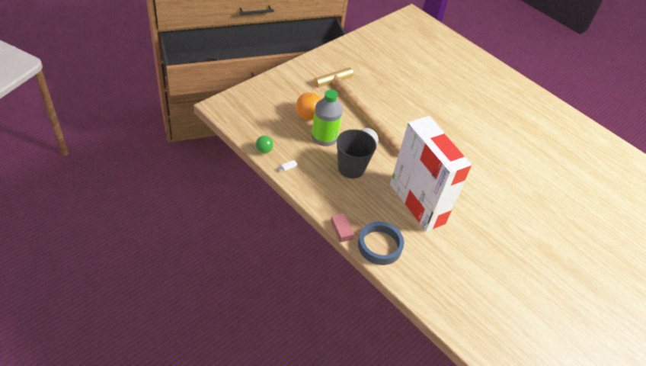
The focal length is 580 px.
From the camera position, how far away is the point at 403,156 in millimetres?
1263

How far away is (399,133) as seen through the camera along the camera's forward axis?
147.0 centimetres

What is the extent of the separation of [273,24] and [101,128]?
890mm

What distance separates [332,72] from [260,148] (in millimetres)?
347

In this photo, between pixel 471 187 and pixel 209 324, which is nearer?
pixel 471 187

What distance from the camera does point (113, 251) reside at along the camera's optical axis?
2117 mm

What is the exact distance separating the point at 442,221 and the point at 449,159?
183mm

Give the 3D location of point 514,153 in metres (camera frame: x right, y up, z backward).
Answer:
(0.482, 0.074, -1.467)

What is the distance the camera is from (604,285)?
123.2 cm

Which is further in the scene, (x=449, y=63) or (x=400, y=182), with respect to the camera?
(x=449, y=63)

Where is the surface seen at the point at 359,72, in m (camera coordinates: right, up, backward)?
(0.102, 0.305, -1.614)

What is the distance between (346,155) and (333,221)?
5.92 inches

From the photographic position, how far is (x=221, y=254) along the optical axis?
215.7 centimetres

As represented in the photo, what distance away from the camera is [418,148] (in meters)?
1.200

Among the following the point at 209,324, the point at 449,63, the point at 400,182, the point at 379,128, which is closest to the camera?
the point at 400,182

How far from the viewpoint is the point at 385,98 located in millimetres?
1553

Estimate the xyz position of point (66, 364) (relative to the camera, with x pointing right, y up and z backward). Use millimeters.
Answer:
(-805, -568, -1833)

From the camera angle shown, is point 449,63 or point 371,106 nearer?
point 371,106

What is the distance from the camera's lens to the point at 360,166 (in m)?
1.314

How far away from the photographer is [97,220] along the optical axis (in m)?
2.196

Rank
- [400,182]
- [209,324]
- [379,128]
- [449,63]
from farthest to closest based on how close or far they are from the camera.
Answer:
[209,324] > [449,63] > [379,128] > [400,182]

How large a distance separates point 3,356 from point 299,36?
152.7 centimetres

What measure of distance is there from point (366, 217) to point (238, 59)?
981 mm
